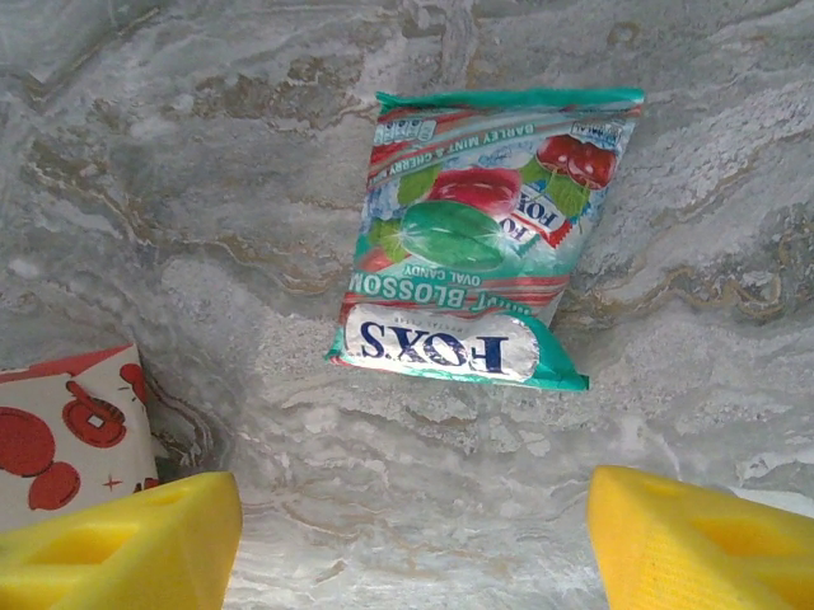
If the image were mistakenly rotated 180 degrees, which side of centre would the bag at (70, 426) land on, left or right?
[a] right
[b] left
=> a
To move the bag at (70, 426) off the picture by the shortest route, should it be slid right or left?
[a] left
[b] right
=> a
